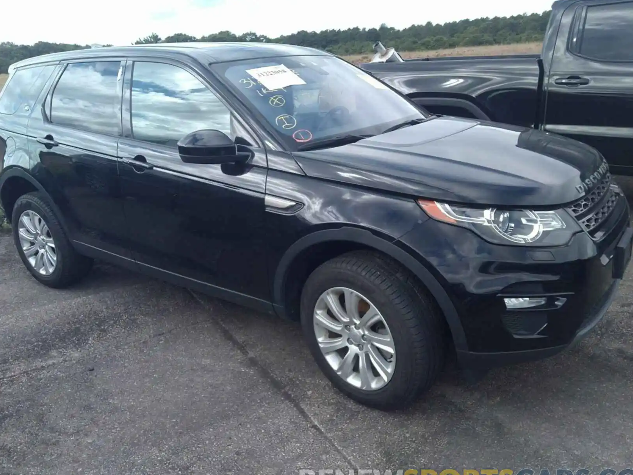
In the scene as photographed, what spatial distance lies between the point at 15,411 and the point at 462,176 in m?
2.60

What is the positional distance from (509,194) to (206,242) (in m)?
1.71

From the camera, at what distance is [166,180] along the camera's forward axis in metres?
3.67

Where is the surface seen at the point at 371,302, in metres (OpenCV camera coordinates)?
(0.26, 0.30, 2.94)

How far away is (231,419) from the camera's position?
3.16m

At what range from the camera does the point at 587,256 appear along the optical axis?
9.14 feet

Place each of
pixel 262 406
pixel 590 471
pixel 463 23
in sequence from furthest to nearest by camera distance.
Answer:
pixel 463 23
pixel 262 406
pixel 590 471

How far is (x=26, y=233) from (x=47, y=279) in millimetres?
414

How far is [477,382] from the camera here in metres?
3.23

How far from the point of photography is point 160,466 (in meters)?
2.85

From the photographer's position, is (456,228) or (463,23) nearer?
(456,228)

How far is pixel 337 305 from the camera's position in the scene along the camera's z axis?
3.12 meters

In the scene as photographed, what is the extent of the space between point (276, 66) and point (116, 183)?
4.10 ft

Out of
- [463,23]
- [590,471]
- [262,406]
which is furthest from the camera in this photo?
[463,23]

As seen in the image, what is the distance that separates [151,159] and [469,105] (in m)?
3.36

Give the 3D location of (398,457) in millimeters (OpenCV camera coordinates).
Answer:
(364, 979, 2826)

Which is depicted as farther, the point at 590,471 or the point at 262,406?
the point at 262,406

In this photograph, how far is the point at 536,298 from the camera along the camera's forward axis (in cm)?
272

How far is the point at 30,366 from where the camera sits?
380 cm

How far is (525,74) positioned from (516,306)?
143 inches

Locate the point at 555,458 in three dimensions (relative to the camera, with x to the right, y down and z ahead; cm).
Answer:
(103, 96, 275)

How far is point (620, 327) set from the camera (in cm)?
379

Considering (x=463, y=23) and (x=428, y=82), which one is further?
(x=463, y=23)
